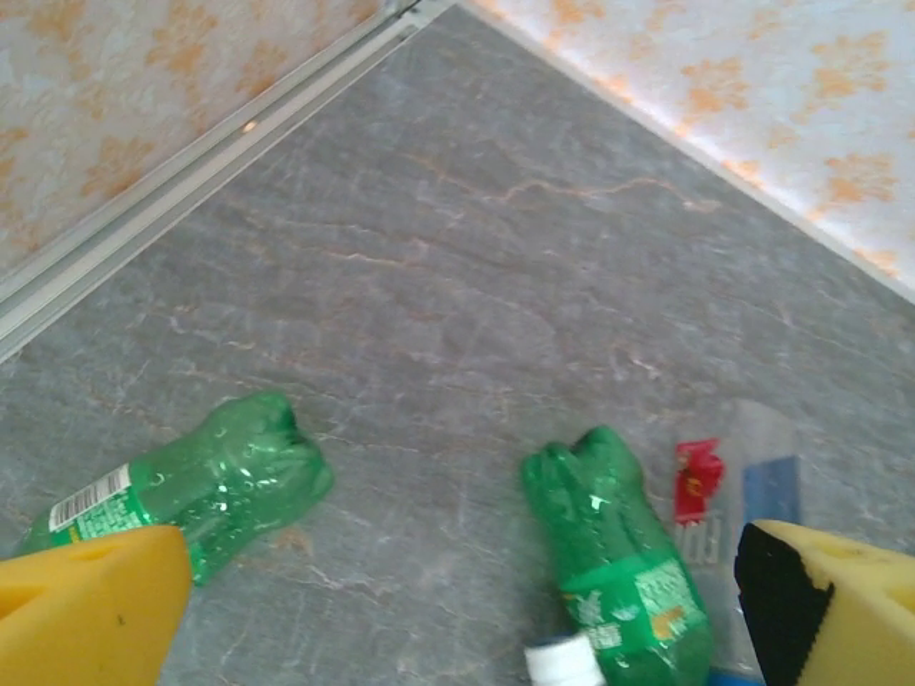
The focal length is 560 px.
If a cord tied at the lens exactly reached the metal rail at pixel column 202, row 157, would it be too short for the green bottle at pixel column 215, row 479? no
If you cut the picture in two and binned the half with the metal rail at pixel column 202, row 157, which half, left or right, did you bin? left
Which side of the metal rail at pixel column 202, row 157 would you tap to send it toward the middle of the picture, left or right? left
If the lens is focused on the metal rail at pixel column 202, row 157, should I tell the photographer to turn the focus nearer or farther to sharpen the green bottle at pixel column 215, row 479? nearer
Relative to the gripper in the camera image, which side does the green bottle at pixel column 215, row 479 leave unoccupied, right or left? right
